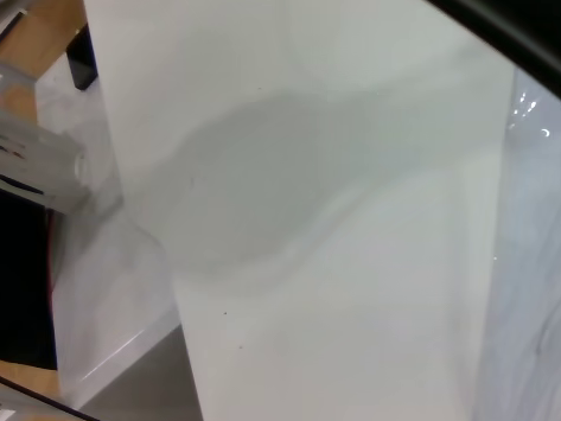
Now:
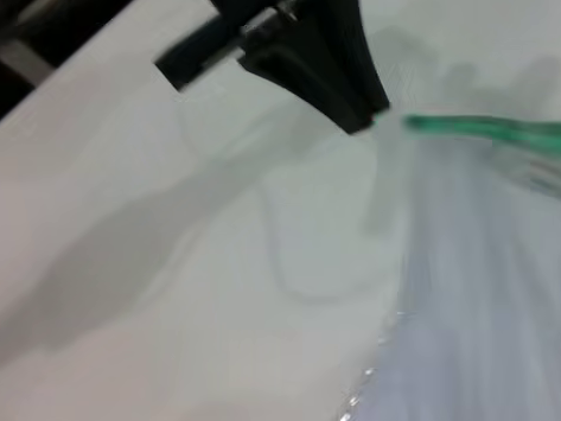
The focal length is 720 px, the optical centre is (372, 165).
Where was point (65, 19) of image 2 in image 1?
out of view
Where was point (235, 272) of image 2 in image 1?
[423, 68]
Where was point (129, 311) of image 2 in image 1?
[287, 112]
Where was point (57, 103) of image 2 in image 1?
out of view
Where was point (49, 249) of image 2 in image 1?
[187, 36]
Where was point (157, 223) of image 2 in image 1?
[314, 6]
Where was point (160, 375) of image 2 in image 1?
[331, 190]
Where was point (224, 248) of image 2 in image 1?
[406, 37]
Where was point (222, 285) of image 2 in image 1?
[406, 84]
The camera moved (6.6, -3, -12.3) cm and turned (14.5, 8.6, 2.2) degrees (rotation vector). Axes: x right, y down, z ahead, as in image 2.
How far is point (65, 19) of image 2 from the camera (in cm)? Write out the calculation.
In image 1: out of view, so can't triangulate
Depth ≈ 128.7 cm
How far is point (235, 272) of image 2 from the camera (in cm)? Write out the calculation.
In image 1: (423, 68)
Lens distortion: small
Without the rotation = (423, 68) rotated by (-14.5, -8.6, -2.2) degrees = (314, 252)
Shift in x = 314 - 235 = 79 px
Pixels from centre = 314 - 372 = -58 px
Depth = (focal length * move right - pixels from centre * move ahead) / shift = (720 * 6.6 - (-58) * (-12.3)) / 79 = (4752 - 713.4) / 79 = 4038.6 / 79 = 51.1 cm
